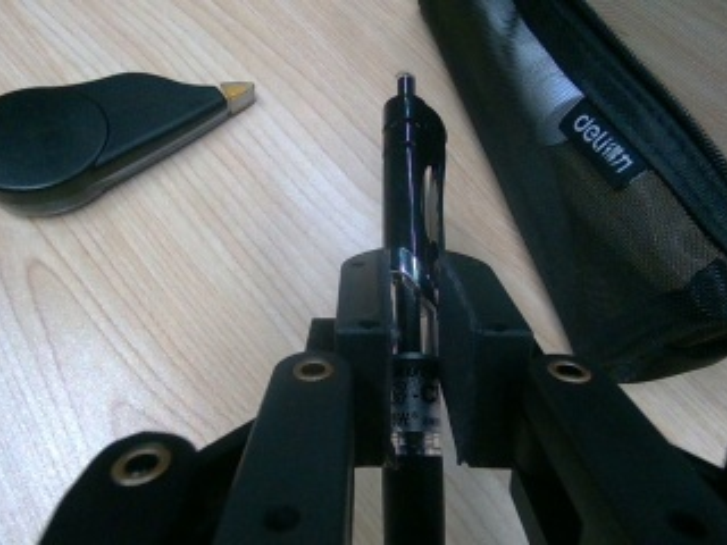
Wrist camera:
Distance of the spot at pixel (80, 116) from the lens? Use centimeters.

From the lens, the spot at pixel (80, 116) is about 17.1 cm away.

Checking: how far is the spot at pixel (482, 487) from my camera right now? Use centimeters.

The estimated depth of the spot at pixel (482, 487) from the camera is 14.2 cm.

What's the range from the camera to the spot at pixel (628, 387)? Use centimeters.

The spot at pixel (628, 387) has a depth from the camera of 16.2 cm.

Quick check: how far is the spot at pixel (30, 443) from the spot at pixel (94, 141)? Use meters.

The 3D distance between the spot at pixel (30, 443) and the spot at pixel (94, 141) comes to 0.097 m.

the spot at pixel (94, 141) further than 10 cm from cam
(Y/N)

Y.

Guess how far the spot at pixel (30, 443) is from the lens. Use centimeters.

In camera coordinates, the spot at pixel (30, 443) has a depth of 13.6 cm.

